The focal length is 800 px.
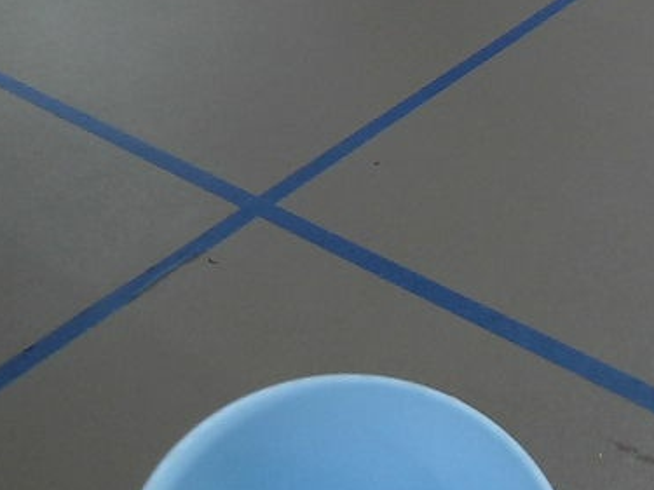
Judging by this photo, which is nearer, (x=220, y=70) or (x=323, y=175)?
(x=323, y=175)

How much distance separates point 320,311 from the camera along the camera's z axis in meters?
0.30

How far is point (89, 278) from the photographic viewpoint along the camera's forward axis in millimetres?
320

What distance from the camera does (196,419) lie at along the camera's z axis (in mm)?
261

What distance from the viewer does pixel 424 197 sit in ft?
1.15

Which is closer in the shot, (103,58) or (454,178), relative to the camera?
(454,178)

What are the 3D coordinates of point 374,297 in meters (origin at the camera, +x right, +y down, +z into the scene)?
(0.018, 0.020, 0.302)

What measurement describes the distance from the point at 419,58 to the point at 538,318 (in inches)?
8.27

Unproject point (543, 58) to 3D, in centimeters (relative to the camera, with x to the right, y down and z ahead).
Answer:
(11.8, -10.2, 44.4)

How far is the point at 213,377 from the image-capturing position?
0.28 metres

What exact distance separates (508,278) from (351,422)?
0.14 m

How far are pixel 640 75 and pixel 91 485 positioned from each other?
33.7 centimetres

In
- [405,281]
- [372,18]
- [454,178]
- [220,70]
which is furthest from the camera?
[372,18]

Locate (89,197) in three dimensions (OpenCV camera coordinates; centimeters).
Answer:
(-10.7, -2.1, 36.4)

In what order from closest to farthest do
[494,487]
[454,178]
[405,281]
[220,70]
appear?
[494,487] → [405,281] → [454,178] → [220,70]

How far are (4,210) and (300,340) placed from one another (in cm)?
16.2

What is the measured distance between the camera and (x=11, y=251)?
1.104 ft

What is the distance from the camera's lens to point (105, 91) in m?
0.44

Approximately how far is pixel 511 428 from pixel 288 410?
0.341 feet

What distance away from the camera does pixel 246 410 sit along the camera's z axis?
0.17 metres

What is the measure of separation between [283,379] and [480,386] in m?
0.07

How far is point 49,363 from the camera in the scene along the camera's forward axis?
0.933ft

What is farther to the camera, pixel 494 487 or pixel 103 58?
pixel 103 58
